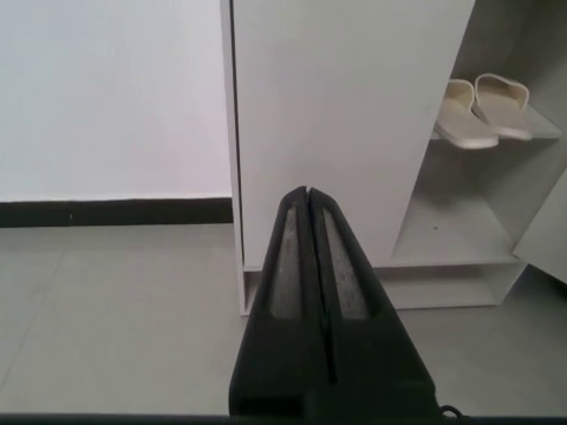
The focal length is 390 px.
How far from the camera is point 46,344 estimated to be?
716mm

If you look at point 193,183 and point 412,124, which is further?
point 193,183

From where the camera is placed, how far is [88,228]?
36.29 inches

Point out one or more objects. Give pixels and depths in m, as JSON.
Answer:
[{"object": "floor", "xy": [77, 319], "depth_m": 0.757}]

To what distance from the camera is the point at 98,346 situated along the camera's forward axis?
0.720m

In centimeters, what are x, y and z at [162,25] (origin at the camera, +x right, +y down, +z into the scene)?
(-21.9, -33.6, 68.3)

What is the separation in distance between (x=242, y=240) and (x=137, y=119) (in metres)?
0.369

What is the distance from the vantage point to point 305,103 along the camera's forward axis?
1.612ft

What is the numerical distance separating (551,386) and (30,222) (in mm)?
1176

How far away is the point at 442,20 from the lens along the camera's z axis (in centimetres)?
44.4

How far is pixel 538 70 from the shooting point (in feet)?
2.241

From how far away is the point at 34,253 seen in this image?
2.829ft

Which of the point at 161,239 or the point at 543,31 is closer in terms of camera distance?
the point at 543,31

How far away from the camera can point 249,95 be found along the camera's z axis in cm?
47.5

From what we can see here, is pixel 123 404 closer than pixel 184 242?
Yes

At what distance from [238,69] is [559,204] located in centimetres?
57.1

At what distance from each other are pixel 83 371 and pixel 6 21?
0.638 m

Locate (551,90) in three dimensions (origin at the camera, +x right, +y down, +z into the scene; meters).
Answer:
(0.452, -0.207, 0.655)
